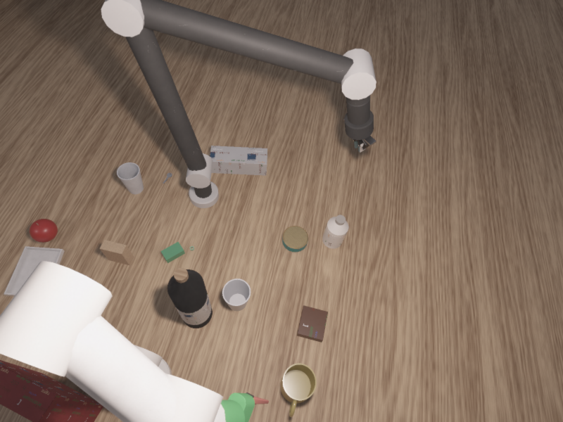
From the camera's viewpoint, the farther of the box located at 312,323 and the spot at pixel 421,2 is the spot at pixel 421,2.
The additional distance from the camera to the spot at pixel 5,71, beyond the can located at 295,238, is 1.2 ft.
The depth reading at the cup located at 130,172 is 4.2 ft.
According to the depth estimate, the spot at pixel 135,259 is 3.9 ft from the camera.
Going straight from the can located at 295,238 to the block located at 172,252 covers 1.3 ft.
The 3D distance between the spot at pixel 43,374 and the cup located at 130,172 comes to 2.1 ft.
